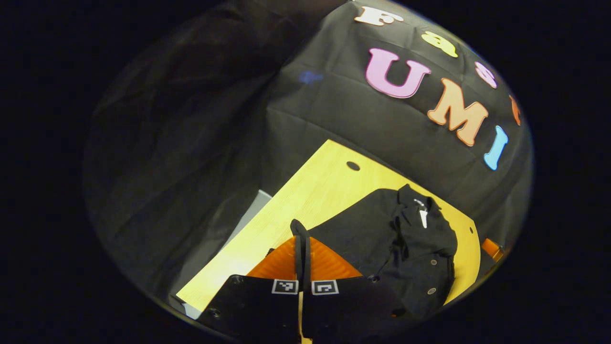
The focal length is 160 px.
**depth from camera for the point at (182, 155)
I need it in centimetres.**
Approx. 33.4 cm.

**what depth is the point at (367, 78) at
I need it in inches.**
Approx. 19.8 in.

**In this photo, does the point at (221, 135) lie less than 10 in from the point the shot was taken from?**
No.

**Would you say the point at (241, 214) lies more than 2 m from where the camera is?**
No.

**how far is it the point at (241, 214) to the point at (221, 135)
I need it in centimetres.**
Approx. 71.3 cm.

